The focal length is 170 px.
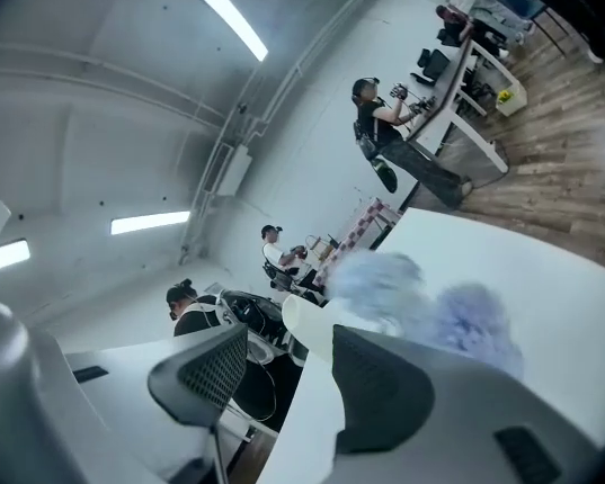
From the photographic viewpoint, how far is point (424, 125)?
44.72 inches

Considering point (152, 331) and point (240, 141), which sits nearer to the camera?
point (152, 331)

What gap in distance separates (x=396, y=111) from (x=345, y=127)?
65.40 inches

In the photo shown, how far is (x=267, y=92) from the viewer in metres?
2.53

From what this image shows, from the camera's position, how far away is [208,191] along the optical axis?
8.602 ft

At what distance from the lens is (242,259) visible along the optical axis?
3752 mm

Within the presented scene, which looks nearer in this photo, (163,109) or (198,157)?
(163,109)

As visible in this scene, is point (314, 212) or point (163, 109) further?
point (314, 212)

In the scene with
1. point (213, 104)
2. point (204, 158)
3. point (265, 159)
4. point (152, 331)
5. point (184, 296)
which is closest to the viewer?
point (184, 296)

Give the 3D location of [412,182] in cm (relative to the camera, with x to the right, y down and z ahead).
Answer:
(197.9, -103.8, 268.0)

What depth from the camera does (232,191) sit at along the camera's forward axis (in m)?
3.13

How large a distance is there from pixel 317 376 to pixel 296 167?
10.506ft

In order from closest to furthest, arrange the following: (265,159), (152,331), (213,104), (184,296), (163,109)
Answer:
(184,296), (163,109), (152,331), (213,104), (265,159)

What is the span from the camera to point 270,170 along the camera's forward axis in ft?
10.36

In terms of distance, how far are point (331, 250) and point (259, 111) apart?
9.349 feet

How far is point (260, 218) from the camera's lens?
11.315 feet

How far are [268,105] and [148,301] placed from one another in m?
3.86

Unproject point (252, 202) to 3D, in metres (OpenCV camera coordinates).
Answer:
(-1.028, -0.837, 3.382)

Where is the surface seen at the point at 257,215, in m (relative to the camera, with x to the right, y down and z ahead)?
(-0.940, -0.556, 3.439)

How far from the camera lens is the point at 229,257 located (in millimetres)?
3801

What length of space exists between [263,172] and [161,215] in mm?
2046

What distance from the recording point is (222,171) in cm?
261.5

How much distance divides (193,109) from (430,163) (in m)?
3.21
